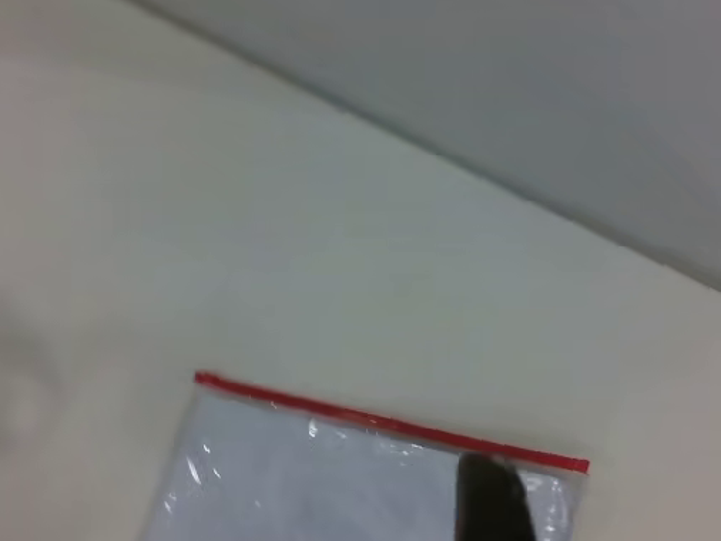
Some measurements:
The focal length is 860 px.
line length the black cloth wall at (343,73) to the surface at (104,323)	Not visible.
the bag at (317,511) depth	661 millimeters.
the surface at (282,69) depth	836 millimeters.
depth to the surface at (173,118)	851 millimeters.
